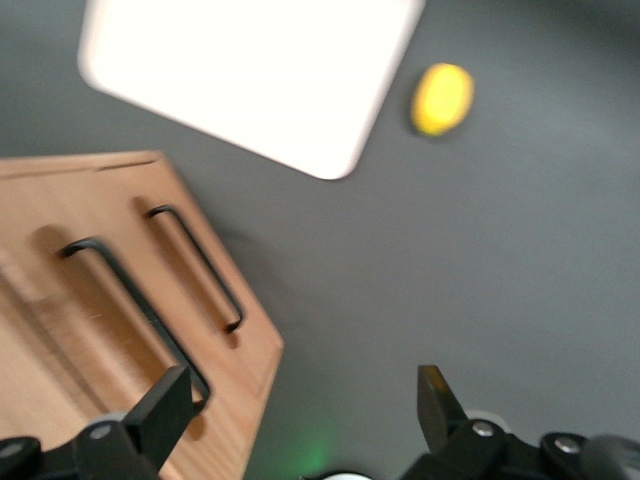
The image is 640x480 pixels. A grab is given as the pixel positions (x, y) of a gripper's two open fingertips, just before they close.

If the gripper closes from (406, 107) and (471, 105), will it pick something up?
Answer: Yes

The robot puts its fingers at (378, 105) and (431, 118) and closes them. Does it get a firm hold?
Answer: No

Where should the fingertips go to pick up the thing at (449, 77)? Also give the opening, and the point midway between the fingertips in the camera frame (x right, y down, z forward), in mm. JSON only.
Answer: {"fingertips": [[413, 93], [465, 111]], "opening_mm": 70, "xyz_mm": [146, -176, 488]}

